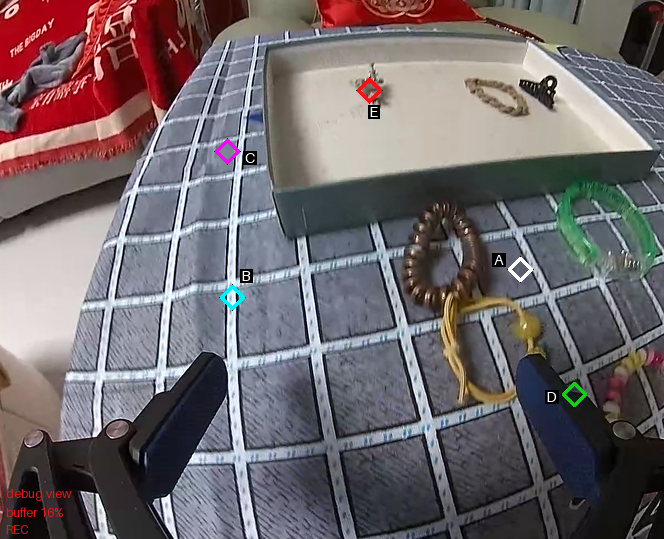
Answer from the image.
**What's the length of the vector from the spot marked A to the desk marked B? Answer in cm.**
14.8 cm

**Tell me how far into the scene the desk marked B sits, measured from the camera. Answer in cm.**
16.7 cm

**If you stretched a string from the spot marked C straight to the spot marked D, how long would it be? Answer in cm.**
24.6 cm

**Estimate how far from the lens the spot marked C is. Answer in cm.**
23.4 cm

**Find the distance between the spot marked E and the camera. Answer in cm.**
25.4 cm

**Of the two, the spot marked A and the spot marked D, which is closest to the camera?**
the spot marked D

